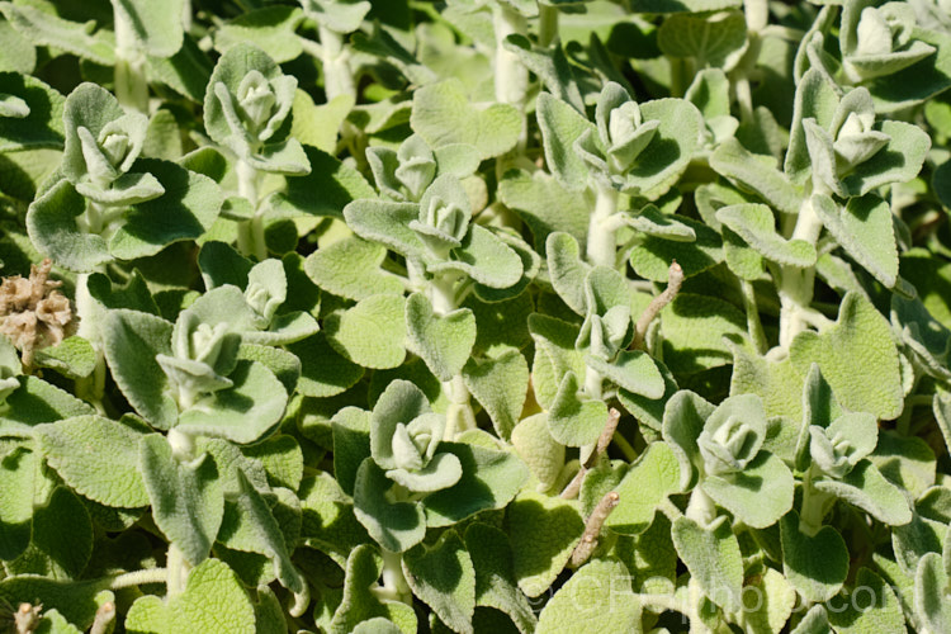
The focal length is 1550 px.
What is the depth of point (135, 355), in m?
0.432
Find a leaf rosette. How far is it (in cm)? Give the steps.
Pixel: (254, 110)
Edges: (227, 51), (282, 173)
Size in pixels = √((282 - 227)² + (173 - 51)²) = 134 px
Physical size ≈ 4.4 cm
Depth = focal length · physical size / size in pixels = 1550 · 4.4 / 134 = 50.9 cm
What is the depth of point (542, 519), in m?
0.486
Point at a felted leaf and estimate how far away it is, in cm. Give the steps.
Pixel: (183, 497)
Edges: (152, 435), (207, 556)
Size in pixels = √((207 - 152)² + (556 - 435)²) = 133 px
Physical size ≈ 3.7 cm
Depth = focal length · physical size / size in pixels = 1550 · 3.7 / 133 = 43.1 cm
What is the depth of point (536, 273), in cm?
50.8
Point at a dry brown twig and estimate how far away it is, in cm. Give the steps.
Pixel: (657, 304)
Edges: (632, 349), (680, 266)
Size in pixels = √((680 - 632)² + (349 - 266)²) = 96 px
Physical size ≈ 3.0 cm
Depth = focal length · physical size / size in pixels = 1550 · 3.0 / 96 = 48.4 cm
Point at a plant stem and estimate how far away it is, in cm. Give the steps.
Pixel: (798, 278)
Edges: (786, 349), (809, 193)
Size in pixels = √((809 - 786)² + (349 - 193)²) = 158 px
Physical size ≈ 5.4 cm
Depth = focal length · physical size / size in pixels = 1550 · 5.4 / 158 = 53.0 cm
